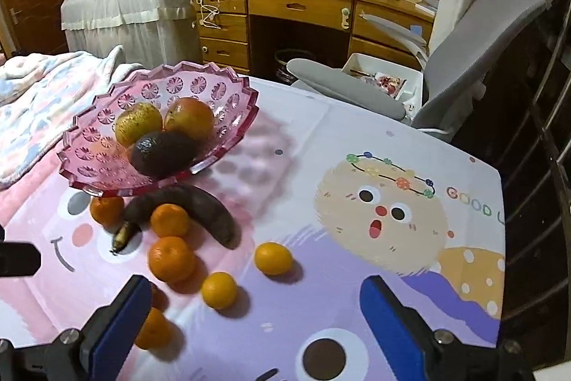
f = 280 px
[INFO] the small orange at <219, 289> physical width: 3.4 cm
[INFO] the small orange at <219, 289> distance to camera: 23.4 cm
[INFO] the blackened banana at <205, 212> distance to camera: 28.8 cm
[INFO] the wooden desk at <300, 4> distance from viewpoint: 94.2 cm
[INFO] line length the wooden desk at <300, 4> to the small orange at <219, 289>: 115.6 cm
